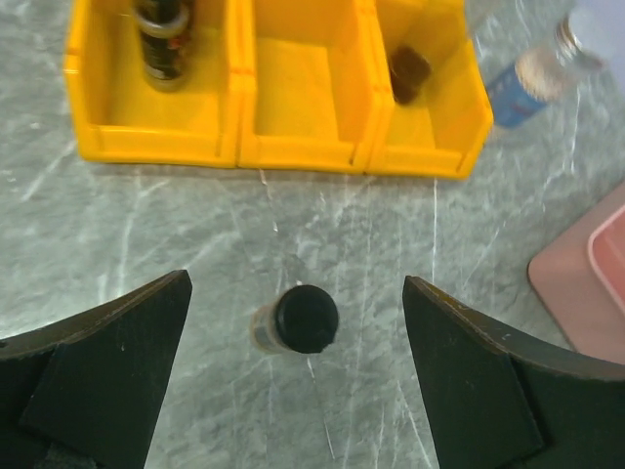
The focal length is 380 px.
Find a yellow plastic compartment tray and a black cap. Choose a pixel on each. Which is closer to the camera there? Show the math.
Yellow plastic compartment tray: at (285, 90), depth ≈ 39.7 cm
Black cap: at (307, 313), depth ≈ 22.7 cm
Depths: 22.7 < 39.7
Answer: black cap
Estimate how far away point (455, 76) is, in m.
0.40
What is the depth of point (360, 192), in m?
0.39
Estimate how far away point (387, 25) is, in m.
0.40
